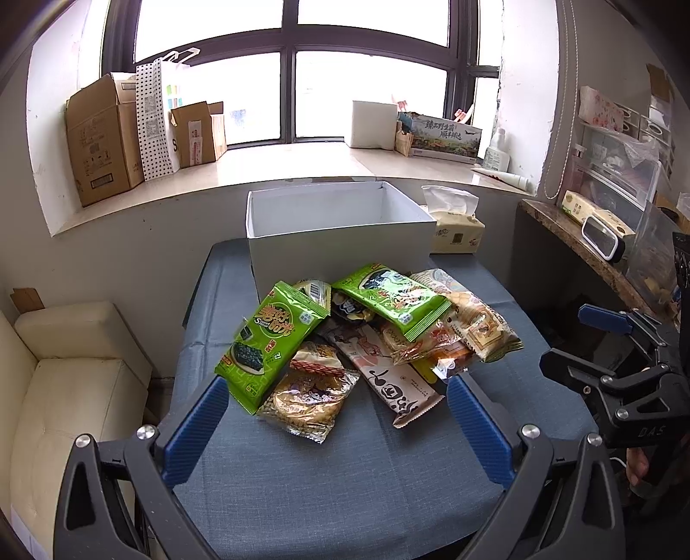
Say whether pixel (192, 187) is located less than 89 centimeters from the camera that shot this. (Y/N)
Y
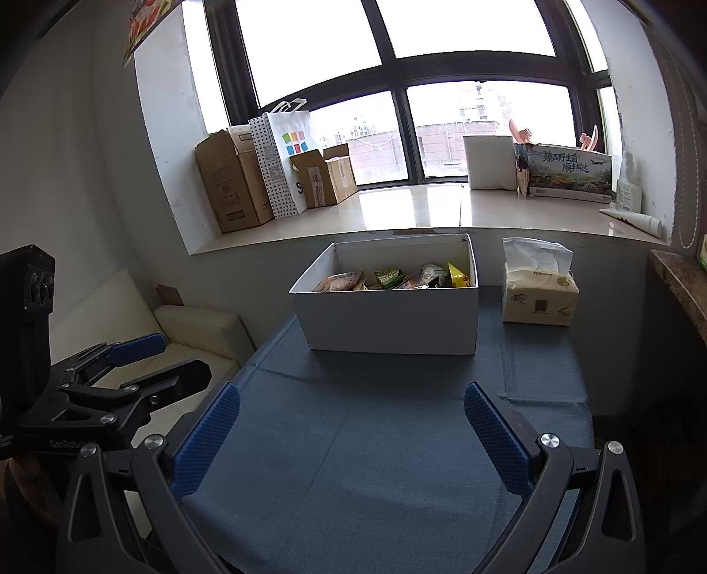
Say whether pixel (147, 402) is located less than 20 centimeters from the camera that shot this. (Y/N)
Y
